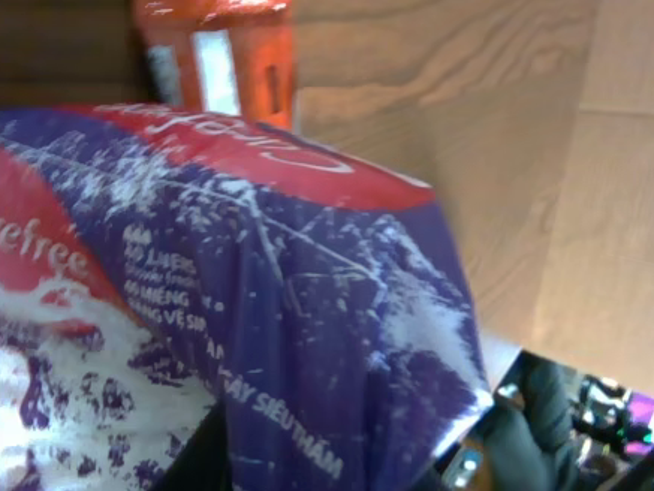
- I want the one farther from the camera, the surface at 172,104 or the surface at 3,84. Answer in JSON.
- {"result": "surface at 172,104"}
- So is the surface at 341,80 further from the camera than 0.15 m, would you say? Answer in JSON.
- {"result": true}
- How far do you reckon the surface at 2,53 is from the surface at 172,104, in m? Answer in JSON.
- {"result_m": 0.044}
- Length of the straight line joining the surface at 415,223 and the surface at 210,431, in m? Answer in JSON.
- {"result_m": 0.048}
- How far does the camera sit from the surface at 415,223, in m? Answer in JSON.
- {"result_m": 0.088}
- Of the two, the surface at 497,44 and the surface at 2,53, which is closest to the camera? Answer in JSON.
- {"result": "surface at 2,53"}
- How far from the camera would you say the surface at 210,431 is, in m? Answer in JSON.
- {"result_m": 0.070}
